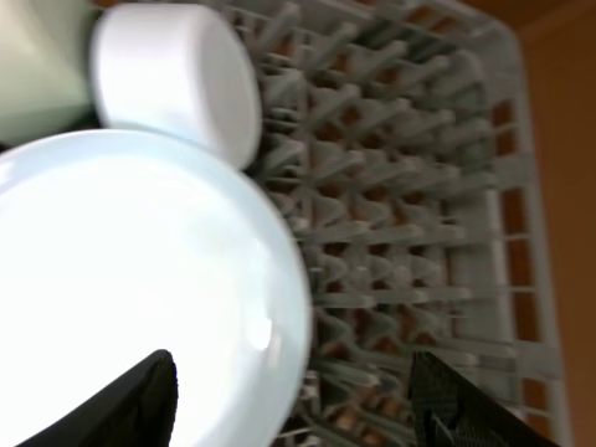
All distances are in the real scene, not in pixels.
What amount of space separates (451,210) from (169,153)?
0.34 metres

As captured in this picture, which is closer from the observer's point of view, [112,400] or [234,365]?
[112,400]

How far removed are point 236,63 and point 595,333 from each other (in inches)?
19.49

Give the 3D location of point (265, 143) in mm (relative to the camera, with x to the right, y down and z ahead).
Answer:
(-28, -67, 338)

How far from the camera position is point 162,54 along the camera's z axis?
0.683ft

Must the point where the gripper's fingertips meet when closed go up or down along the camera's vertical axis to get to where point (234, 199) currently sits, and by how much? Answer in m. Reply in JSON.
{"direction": "up", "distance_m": 0.049}

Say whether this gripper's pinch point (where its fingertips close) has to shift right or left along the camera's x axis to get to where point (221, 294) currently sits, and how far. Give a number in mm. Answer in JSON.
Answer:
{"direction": "left", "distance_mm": 49}

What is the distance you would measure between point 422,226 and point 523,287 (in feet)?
0.38

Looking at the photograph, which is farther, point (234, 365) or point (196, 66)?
point (234, 365)

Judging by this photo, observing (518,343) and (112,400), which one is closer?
(112,400)

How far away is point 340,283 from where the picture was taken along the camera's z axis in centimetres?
37.4

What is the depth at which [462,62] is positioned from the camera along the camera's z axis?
0.46 meters

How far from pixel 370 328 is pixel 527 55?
471 millimetres

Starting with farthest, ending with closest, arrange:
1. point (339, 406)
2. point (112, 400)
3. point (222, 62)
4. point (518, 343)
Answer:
1. point (518, 343)
2. point (339, 406)
3. point (222, 62)
4. point (112, 400)

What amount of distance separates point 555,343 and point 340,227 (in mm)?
233

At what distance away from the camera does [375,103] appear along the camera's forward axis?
38.2 cm

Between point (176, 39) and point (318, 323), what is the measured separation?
0.25 m

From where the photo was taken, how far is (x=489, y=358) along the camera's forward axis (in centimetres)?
41.9

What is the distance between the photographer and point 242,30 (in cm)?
34.6

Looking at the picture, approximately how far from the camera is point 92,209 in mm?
228

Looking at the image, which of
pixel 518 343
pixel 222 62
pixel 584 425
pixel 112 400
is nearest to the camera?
pixel 112 400

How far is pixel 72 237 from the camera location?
8.99 inches

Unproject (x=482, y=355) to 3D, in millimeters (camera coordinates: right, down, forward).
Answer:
(194, 139, 424)

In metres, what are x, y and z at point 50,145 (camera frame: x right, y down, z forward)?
(-0.123, -0.039, 0.198)

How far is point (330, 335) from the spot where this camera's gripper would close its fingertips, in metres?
0.27

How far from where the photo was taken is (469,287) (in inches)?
17.46

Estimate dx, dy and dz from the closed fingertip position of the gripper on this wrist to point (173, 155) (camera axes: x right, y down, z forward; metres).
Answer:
(-0.069, -0.073, 0.131)
